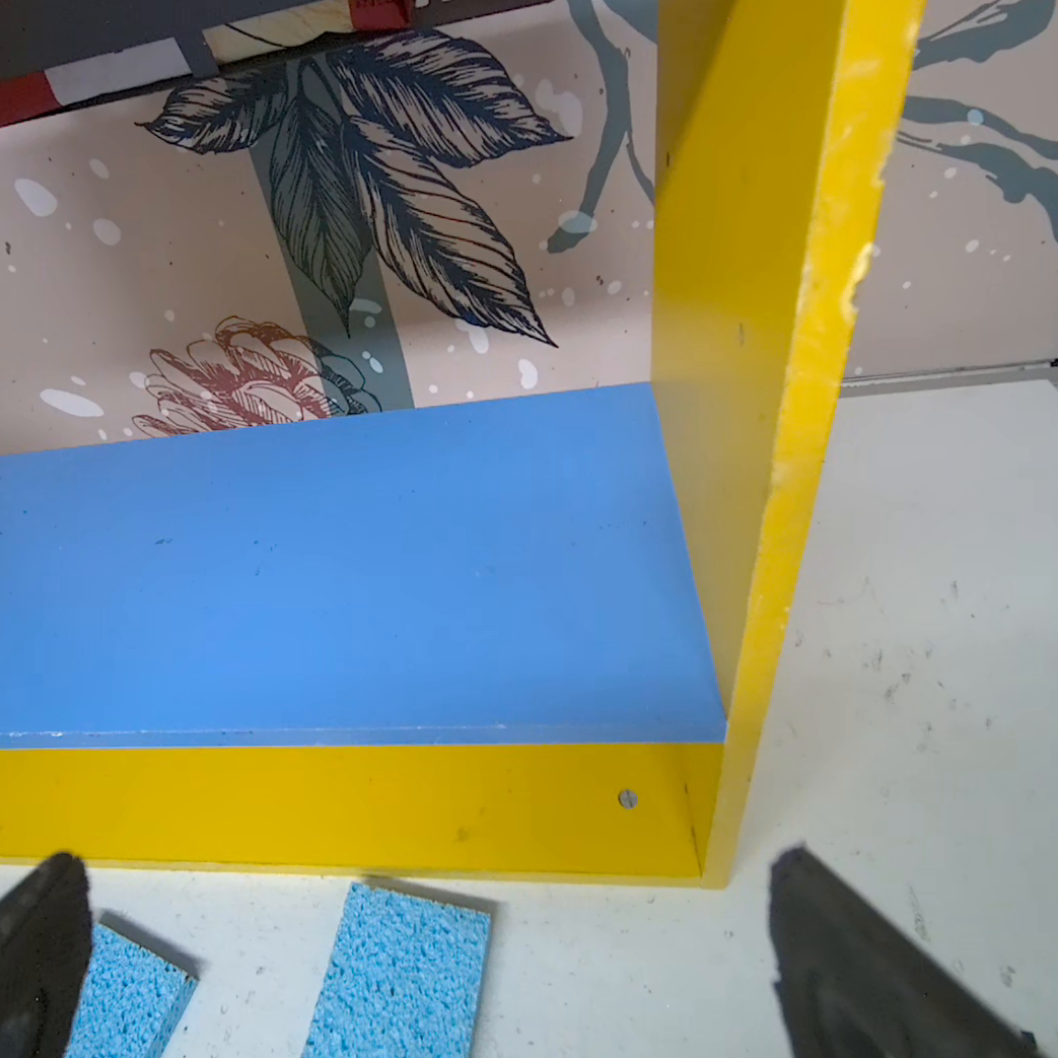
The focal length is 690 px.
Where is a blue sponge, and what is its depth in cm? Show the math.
Location: (389, 1042)
Endpoints: (319, 996), (471, 1031)
Span in pixels = sqrt((471 - 319)^2 + (1031 - 996)^2) = 156 px
Real span ≈ 7.3 cm
Distance = focal length * real span / span in pixels = 690 * 7.3 / 156 = 32.3 cm
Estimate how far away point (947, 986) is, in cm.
6.9
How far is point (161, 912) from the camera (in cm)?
37.9
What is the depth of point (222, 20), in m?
0.339
